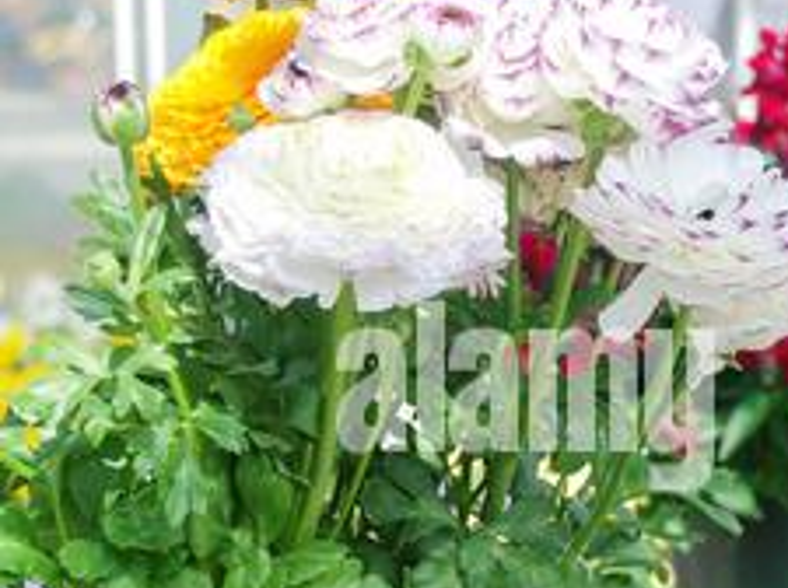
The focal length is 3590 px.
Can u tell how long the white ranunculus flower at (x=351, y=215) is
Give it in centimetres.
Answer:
7.7
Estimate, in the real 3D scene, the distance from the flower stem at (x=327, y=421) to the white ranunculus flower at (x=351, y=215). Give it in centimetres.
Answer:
7.9
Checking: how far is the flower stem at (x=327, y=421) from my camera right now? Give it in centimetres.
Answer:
97.5
